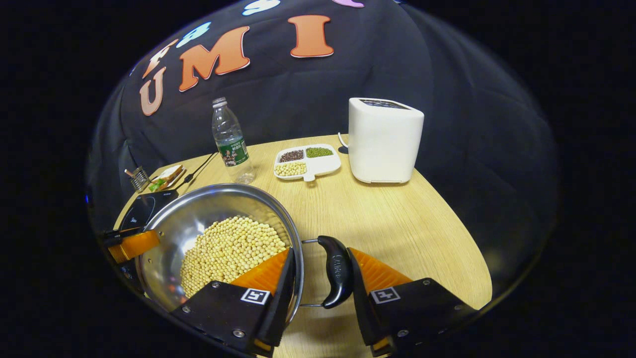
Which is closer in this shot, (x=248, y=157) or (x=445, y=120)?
(x=248, y=157)

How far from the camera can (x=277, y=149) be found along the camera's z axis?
479mm

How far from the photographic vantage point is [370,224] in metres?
0.22

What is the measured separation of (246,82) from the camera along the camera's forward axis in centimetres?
44.2

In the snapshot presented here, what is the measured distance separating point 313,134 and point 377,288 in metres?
0.63

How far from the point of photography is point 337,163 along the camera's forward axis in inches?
13.55

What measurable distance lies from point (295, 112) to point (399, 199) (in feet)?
1.68

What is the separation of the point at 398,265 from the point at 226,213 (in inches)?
10.29

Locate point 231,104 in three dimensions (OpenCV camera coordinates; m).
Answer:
(-0.341, -0.352, 0.486)

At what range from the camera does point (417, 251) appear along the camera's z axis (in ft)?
0.54

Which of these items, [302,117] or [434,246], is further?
[302,117]

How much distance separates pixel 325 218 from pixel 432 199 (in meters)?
0.20

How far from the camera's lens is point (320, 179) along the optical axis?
32.6cm

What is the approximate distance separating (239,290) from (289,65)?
2.205ft

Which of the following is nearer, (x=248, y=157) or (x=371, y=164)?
(x=371, y=164)

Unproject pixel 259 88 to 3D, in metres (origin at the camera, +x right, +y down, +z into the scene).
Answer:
(-0.224, -0.406, 0.470)

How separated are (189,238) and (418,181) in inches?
17.69

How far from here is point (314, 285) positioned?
152 millimetres

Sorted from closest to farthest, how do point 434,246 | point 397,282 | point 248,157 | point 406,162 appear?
point 397,282 → point 434,246 → point 406,162 → point 248,157

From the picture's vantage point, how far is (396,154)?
0.795 ft

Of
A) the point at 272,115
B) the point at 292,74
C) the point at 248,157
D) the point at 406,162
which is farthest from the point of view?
the point at 272,115

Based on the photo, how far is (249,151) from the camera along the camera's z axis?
1.650 ft

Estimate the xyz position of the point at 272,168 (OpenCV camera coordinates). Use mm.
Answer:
(-116, -40, 386)
